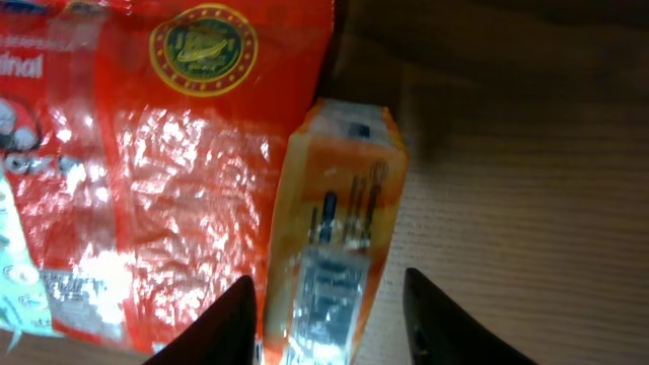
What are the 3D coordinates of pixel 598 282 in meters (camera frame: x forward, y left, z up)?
(0.126, -0.107, -0.039)

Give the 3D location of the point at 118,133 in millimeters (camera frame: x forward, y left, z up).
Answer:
(91, 56, 13)

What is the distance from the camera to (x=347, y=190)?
68mm

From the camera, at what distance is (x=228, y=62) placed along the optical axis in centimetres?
8.8

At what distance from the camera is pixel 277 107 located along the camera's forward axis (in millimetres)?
88

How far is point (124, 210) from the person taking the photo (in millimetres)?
100

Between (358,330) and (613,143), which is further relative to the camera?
(613,143)

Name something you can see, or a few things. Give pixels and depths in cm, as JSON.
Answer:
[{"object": "red snack packet", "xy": [172, 171], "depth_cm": 9.4}, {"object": "small orange sachet", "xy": [339, 233], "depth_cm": 7.2}]

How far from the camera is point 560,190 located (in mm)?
115

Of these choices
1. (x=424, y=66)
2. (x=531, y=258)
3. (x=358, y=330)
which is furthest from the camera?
(x=531, y=258)

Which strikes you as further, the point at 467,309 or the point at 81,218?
the point at 467,309

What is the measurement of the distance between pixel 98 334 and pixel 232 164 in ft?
0.293

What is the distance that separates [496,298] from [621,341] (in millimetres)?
55

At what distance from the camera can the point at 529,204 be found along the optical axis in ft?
0.387

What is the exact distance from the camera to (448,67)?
0.343 ft

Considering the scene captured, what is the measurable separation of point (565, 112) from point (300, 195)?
94mm

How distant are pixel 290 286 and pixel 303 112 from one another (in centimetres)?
4.5

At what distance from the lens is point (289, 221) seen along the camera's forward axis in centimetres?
7.3
